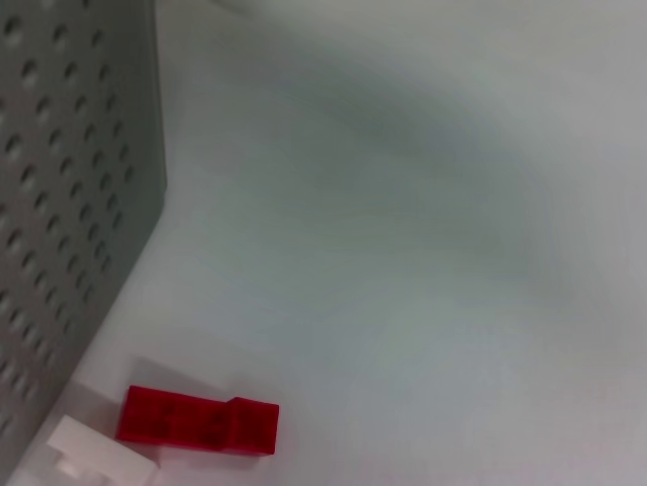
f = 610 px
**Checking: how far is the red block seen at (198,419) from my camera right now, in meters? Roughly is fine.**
0.19 meters

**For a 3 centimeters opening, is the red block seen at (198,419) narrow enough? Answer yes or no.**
yes

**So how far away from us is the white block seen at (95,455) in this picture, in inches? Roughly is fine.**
7 inches

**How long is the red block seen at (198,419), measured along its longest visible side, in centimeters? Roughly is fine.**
5 centimeters

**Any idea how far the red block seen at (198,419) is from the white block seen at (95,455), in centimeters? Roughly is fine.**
3 centimeters

